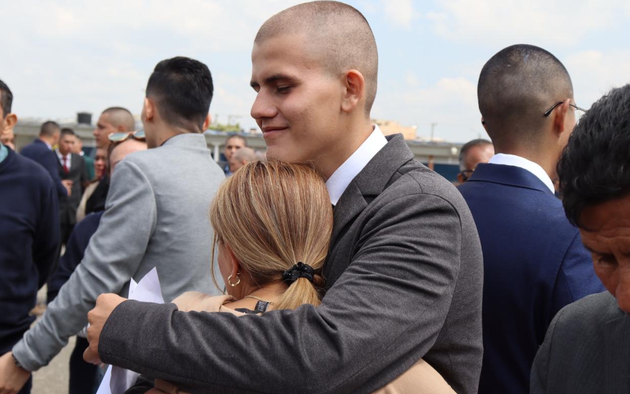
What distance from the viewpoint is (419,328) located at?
147 cm

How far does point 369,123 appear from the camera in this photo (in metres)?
2.07

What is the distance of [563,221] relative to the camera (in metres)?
2.41

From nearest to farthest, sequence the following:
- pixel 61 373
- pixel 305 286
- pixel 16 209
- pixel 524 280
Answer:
1. pixel 305 286
2. pixel 524 280
3. pixel 16 209
4. pixel 61 373

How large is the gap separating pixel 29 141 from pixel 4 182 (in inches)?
1047

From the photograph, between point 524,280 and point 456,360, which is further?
point 524,280

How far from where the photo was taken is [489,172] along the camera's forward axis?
2.77 m

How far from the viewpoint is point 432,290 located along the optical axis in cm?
149

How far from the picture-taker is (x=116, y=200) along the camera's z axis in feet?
10.2

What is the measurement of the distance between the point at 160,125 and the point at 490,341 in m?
2.17

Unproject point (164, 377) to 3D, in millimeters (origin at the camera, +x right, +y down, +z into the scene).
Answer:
(-349, 420, 1469)

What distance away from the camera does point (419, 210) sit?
157cm

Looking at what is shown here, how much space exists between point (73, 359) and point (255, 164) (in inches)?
116

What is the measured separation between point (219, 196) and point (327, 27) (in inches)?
26.3

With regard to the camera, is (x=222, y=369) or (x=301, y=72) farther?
(x=301, y=72)

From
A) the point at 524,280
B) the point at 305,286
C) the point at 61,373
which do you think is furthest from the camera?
the point at 61,373

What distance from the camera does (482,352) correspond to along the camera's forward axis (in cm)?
176

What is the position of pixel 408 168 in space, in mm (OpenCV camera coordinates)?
(268, -83, 1799)

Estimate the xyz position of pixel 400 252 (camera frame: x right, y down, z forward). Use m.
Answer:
(0.20, 0.13, 1.49)

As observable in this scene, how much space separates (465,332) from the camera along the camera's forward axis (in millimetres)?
1684

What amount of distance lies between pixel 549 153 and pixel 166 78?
2118 mm

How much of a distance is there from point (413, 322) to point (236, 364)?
0.41 m

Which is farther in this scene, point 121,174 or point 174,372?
point 121,174
